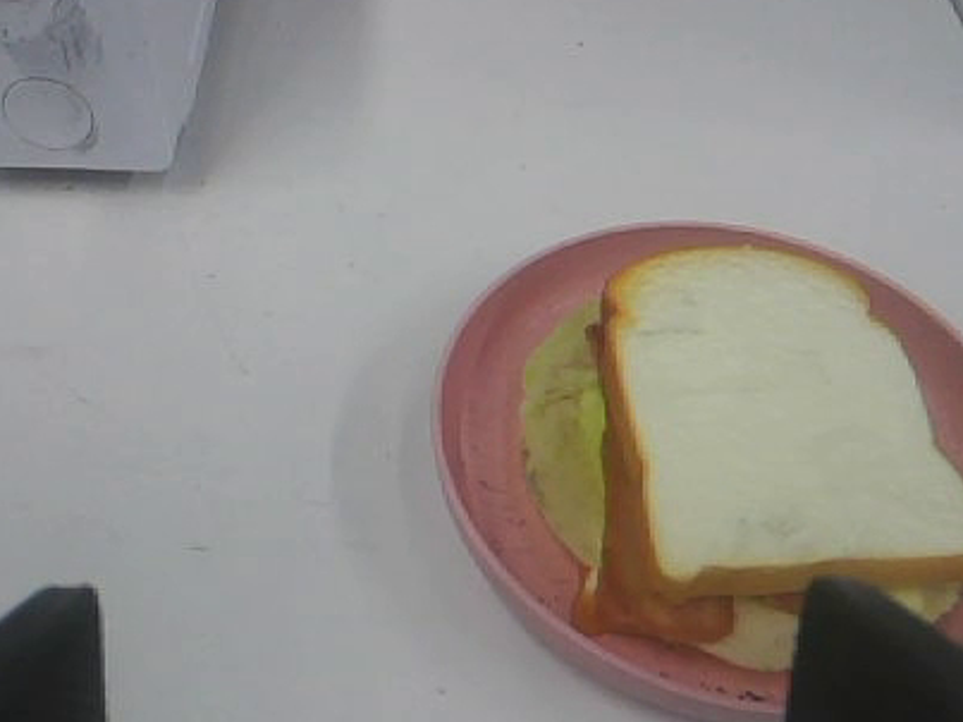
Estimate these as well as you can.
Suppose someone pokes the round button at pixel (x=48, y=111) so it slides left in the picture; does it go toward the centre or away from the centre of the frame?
Away from the centre

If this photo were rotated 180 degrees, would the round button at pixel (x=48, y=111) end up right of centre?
Yes

